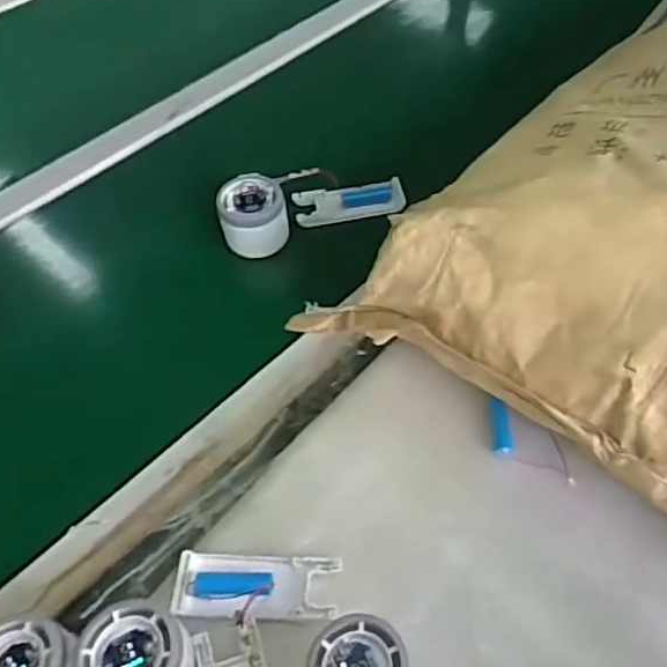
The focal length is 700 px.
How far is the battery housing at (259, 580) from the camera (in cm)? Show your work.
Edges: (170, 600), (336, 609)
Real size ≈ 10.8 cm
Size in the image = √((336 - 170)² + (609 - 600)²) = 166 px
Depth = focal length × real size / size in the image = 700 × 10.8 / 166 = 45.5 cm
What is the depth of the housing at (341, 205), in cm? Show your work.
Edges: (294, 216), (406, 199)
Real size ≈ 10.9 cm
Size in the image = √((406 - 294)² + (216 - 199)²) = 113 px
Depth = focal length × real size / size in the image = 700 × 10.9 / 113 = 67.5 cm
